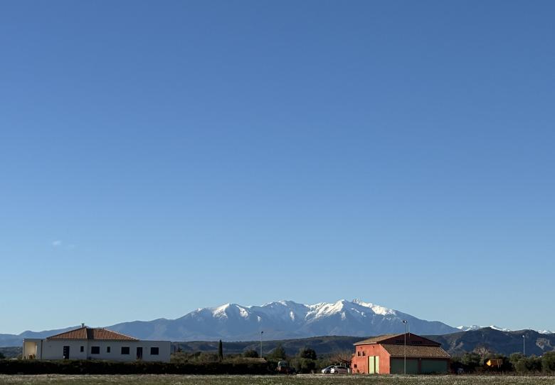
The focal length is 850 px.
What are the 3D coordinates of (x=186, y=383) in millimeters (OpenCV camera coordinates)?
(-6823, 14315, 63969)

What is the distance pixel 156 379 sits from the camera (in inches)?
2753

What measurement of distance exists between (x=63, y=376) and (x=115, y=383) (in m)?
14.1

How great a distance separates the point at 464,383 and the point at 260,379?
16.9 meters

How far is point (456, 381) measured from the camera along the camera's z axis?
71.7m

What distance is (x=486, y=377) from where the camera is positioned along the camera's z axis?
7894 centimetres

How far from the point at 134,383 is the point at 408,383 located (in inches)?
832

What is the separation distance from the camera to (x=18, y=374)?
7962 cm

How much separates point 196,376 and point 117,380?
12081 mm

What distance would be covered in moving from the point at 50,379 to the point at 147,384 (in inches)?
465

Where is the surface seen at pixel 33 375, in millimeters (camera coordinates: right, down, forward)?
(-22599, 16924, 78875)

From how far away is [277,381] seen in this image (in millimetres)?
69438

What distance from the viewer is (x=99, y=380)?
6806cm

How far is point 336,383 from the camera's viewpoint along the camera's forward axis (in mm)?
64125

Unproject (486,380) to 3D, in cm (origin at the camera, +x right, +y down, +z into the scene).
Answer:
(1765, 1584, 7188)

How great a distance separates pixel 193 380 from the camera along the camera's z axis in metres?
70.2

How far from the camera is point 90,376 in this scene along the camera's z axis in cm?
7650
